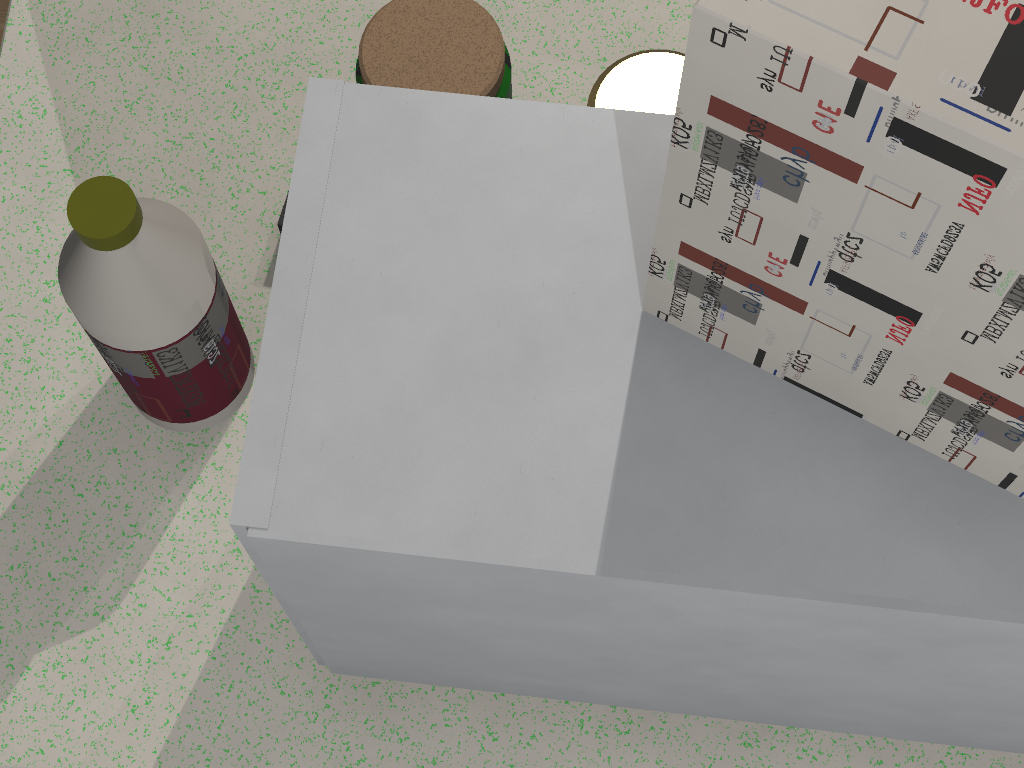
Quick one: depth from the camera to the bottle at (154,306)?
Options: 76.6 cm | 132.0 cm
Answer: 76.6 cm
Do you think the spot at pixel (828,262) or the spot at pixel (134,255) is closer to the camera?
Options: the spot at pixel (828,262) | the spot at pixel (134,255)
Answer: the spot at pixel (828,262)
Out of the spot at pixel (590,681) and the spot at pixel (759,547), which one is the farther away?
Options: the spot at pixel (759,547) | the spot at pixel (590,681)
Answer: the spot at pixel (590,681)
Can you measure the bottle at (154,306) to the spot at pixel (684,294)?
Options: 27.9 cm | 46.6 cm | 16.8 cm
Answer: 27.9 cm
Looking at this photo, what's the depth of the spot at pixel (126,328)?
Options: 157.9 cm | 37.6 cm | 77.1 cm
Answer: 77.1 cm
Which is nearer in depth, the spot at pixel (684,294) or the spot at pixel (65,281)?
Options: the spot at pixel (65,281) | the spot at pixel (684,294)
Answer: the spot at pixel (684,294)
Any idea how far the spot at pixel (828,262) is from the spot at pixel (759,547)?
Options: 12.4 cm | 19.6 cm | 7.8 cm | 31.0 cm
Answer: 12.4 cm
